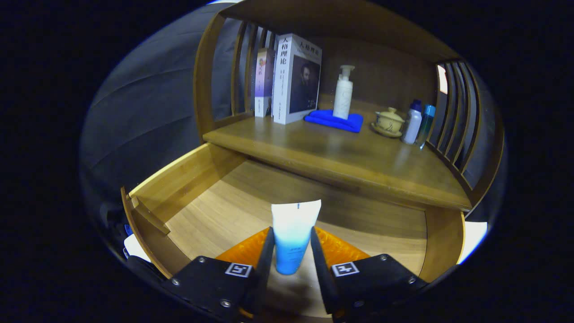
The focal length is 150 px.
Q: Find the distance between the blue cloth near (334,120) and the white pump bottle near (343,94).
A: 8.7 cm
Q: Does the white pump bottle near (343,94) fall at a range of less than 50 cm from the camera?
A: yep
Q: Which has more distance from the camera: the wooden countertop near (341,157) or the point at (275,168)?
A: the point at (275,168)
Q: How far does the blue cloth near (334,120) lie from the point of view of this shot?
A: 30.8 cm
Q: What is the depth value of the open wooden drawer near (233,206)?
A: 23.6 cm
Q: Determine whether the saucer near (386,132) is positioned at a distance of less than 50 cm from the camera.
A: yep
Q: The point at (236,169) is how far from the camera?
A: 32.7 cm
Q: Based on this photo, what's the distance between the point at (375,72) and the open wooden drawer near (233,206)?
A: 54.1 cm
